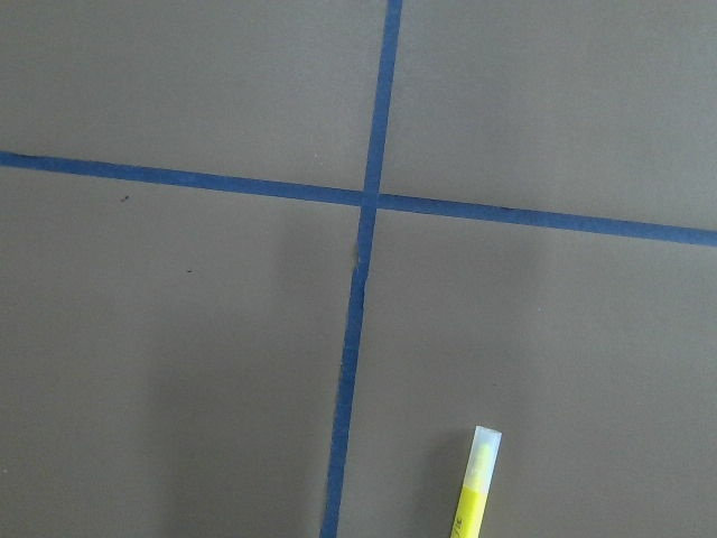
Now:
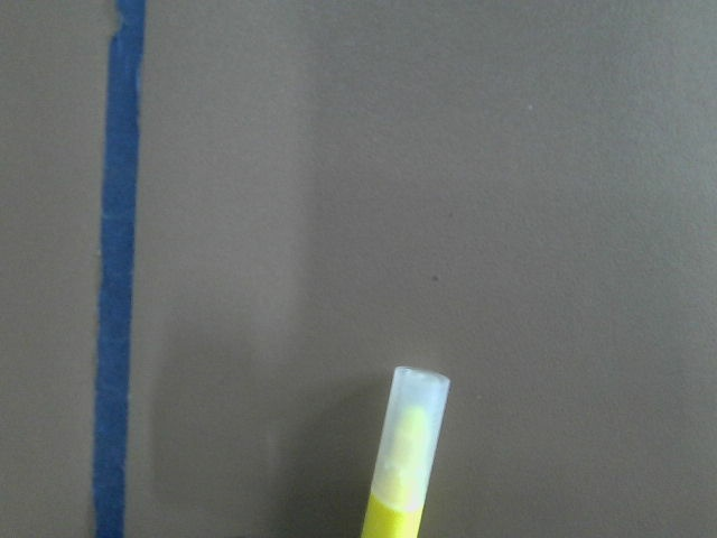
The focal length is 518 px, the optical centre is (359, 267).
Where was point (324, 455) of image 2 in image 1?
[439, 467]
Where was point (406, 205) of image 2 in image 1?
[482, 350]
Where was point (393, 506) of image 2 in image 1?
[474, 490]
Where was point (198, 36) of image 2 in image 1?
[392, 269]
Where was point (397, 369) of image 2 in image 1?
[477, 426]
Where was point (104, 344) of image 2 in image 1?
[339, 406]
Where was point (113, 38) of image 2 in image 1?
[354, 269]
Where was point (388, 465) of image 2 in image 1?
[473, 471]
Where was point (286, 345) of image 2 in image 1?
[424, 412]
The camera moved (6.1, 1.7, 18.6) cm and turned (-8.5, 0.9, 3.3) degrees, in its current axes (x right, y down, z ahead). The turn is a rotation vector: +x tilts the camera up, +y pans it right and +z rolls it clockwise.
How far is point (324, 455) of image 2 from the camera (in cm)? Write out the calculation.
In image 1: (439, 467)
Lens distortion: small
With the camera's turn undone = (439, 467) rotated by (8.5, -0.9, -3.3) degrees = (436, 378)
Shift in x = 436 - 324 = 112 px
Pixels from centre = 436 - 359 = 77 px
Depth = (focal length × move right - pixels from centre × move ahead) / shift = (518 × 6.1 - 77 × 18.6) / 112 = (3159.8 - 1432.2) / 112 = 1727.6 / 112 = 15.4 cm
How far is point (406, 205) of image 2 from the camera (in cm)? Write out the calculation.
In image 1: (482, 350)
Lens distortion: small
With the camera's turn undone = (482, 350) rotated by (8.5, -0.9, -3.3) degrees = (474, 265)
Shift in x = 474 - 406 = 68 px
Pixels from centre = 474 - 359 = 115 px
Depth = (focal length × move right - pixels from centre × move ahead) / shift = (518 × 6.1 - 115 × 18.6) / 68 = (3159.8 - 2139) / 68 = 1020.8 / 68 = 15.0 cm
